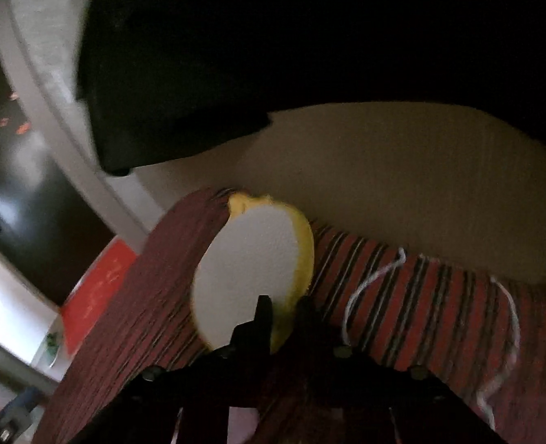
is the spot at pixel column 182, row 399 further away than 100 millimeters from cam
No
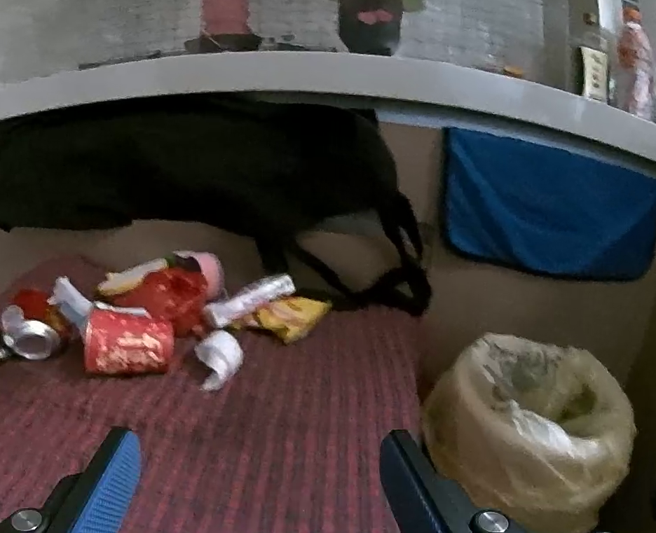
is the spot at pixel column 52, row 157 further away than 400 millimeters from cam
Yes
